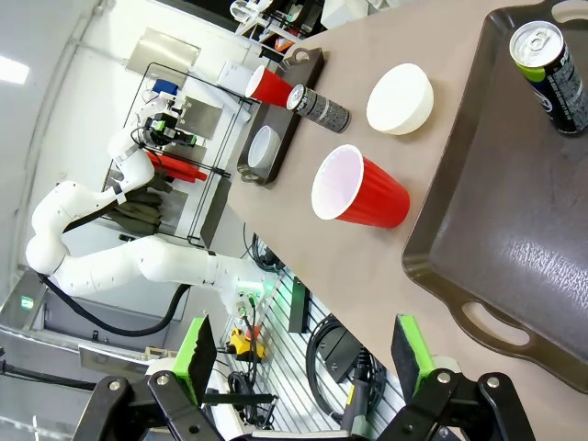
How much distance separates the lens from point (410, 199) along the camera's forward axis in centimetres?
43.3

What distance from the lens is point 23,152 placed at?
294.3cm

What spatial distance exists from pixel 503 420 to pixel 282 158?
0.78 metres

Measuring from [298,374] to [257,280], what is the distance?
326 mm

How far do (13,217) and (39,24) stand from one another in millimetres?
2334

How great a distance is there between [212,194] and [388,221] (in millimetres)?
3933

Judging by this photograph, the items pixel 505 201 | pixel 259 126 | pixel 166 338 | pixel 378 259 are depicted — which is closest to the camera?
pixel 505 201

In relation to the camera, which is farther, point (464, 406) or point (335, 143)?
point (335, 143)

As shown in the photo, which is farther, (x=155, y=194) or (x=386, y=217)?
(x=155, y=194)

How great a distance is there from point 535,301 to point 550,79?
0.20 m

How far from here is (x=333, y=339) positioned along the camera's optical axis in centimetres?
69.3

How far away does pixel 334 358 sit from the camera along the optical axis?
667 mm

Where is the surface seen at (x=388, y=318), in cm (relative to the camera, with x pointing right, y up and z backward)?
(12.1, -11.8, -41.0)

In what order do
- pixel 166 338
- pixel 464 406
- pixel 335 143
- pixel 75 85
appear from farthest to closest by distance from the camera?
pixel 166 338 > pixel 75 85 > pixel 335 143 > pixel 464 406

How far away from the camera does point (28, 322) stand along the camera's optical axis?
3.21 metres

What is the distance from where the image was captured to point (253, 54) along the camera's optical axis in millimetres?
3752

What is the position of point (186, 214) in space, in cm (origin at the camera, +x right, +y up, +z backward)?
(-138.8, 16.8, -415.0)

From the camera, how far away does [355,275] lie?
487mm

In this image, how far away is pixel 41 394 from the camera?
2.42 meters

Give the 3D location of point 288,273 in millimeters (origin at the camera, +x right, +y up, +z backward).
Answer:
(-16, -130, -938)

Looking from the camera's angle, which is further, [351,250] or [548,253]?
[351,250]

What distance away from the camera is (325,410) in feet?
2.14

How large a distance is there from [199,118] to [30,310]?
337.9 cm
